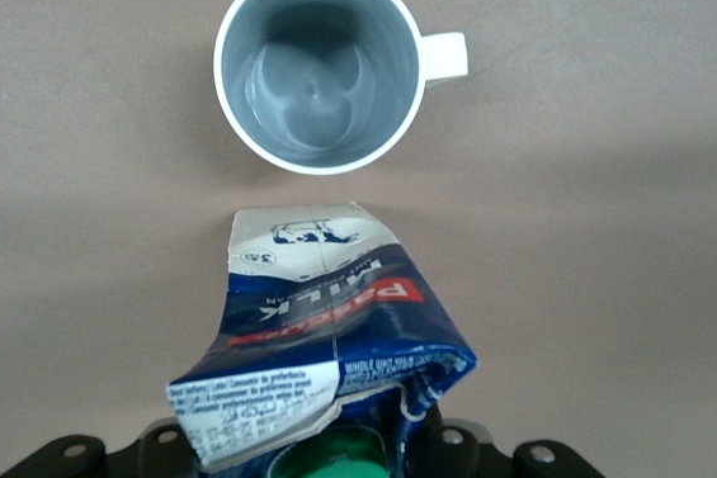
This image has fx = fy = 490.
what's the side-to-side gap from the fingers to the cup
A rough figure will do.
Left by 1 cm
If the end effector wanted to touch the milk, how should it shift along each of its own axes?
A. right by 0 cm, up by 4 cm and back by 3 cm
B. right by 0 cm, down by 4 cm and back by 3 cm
A
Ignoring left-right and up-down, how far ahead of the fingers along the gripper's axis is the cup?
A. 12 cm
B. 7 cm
A
